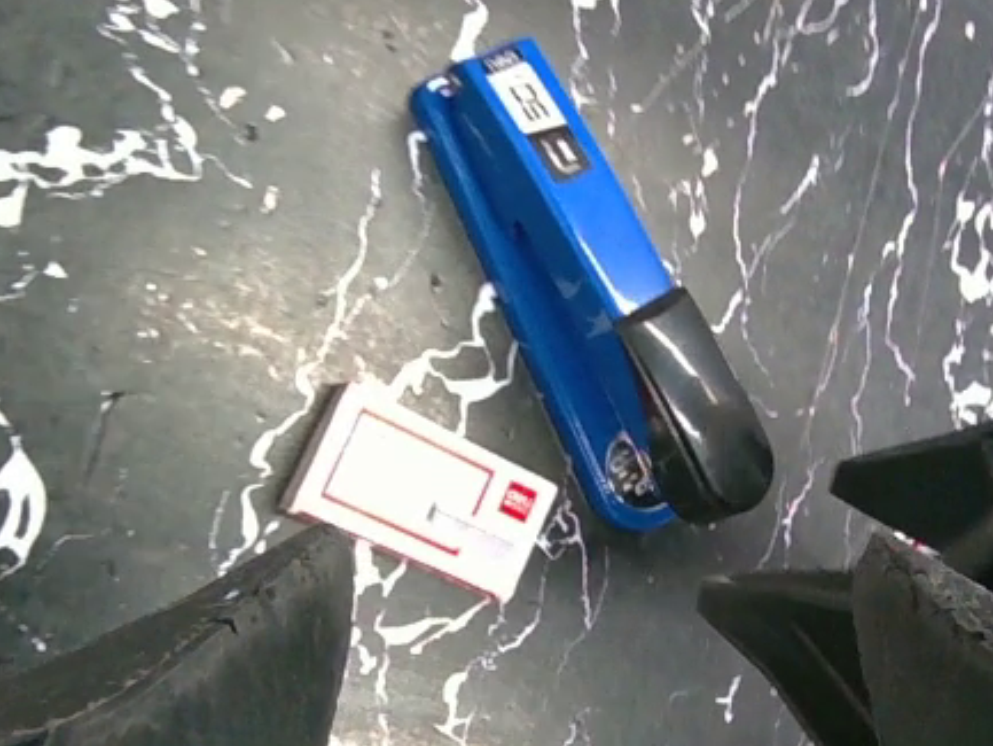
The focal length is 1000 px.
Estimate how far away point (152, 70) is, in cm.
25.6
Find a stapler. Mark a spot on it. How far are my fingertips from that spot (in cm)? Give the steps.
Where the fingertips would meet: at (599, 555), depth ≈ 14.9 cm
Stapler: at (650, 405), depth ≈ 26.8 cm
Ahead = object depth − fingertip depth = 26.8 − 14.9 = 11.9 cm
Right of the fingertips ≈ 1.2 cm
Down from the fingertips ≈ -2.6 cm
Total distance = √(ahead² + right² + down²) = √(11.9² + 1.2² + (-2.6)²) = 12.2 cm
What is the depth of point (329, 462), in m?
0.263
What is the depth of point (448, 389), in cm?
29.5
